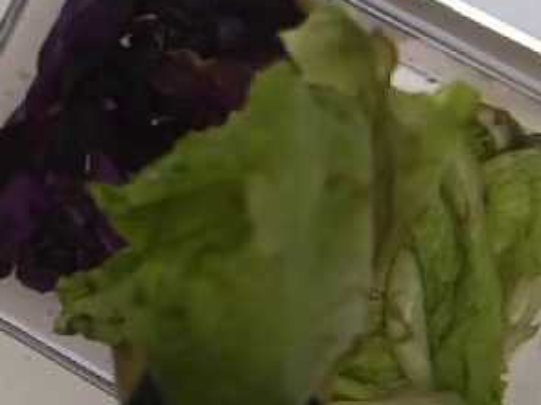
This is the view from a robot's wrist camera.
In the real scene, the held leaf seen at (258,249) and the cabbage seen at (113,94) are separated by 19.2 centimetres, point to point.
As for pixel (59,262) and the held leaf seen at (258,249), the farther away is pixel (59,262).
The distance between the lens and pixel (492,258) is 27.5 centimetres.
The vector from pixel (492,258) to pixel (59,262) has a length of 13.3 centimetres.
